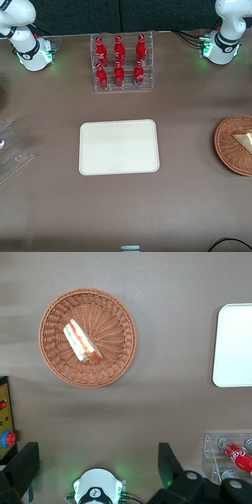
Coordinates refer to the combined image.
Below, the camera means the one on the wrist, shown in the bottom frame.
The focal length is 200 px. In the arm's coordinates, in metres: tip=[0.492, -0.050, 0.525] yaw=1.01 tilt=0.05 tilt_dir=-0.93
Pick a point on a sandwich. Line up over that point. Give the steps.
Sandwich: at (81, 341)
Where the gripper would land: (113, 363)
Offset right in the picture ≈ -0.086 m
Offset up in the picture ≈ 0.071 m
Picture right, in the arm's axes = (cos(yaw), sin(yaw)) = (cos(1.01), sin(1.01)) = (0.532, 0.847)
Picture up, in the arm's axes = (-sin(yaw), cos(yaw)) = (-0.847, 0.532)
Move = offset right × picture right + offset up × picture up = -0.086 × (0.532, 0.847) + 0.071 × (-0.847, 0.532) = (-0.106, -0.035) m
Goal = tip + move = (0.492, -0.050) + (-0.106, -0.035) = (0.386, -0.085) m
Length of the move = √((-0.106)² + (-0.035)²) = 0.112 m
Lined up before the move (within 0.02 m)? 0.112 ≥ 0.02, so no
